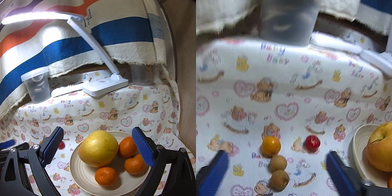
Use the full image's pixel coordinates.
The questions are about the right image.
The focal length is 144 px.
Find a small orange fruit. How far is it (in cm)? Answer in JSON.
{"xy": [271, 146], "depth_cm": 19.9}
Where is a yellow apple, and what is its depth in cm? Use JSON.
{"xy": [391, 146], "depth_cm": 15.7}
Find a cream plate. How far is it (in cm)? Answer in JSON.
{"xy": [358, 142], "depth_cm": 24.6}
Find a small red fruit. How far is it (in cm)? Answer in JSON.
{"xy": [312, 143], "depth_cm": 22.0}
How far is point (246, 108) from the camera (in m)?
0.202
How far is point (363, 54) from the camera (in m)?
0.223
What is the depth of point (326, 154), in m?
0.227
